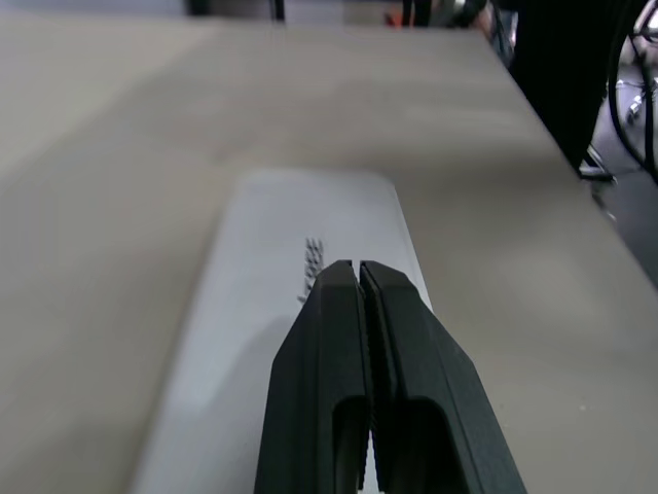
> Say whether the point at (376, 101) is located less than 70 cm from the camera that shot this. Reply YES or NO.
YES.
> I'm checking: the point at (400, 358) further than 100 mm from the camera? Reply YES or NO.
NO.
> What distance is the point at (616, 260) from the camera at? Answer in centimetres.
21.5 cm or so.
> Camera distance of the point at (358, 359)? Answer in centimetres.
I'd say 6.3 cm.
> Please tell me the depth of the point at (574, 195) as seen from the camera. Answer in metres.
It's roughly 0.265 m from the lens.
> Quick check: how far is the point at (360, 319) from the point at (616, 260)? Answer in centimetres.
The distance is about 20.8 cm.
